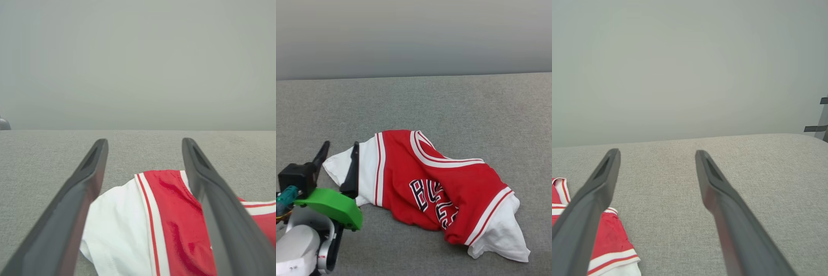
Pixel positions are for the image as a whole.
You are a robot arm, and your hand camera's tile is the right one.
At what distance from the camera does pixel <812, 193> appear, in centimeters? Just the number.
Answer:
32.9
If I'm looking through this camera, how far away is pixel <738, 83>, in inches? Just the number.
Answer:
23.3
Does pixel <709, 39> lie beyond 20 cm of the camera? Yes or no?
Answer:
yes
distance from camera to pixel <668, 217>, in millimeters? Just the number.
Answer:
274
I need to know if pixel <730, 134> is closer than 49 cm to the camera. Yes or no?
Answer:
no
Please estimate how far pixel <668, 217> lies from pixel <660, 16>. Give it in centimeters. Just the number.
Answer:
49.3
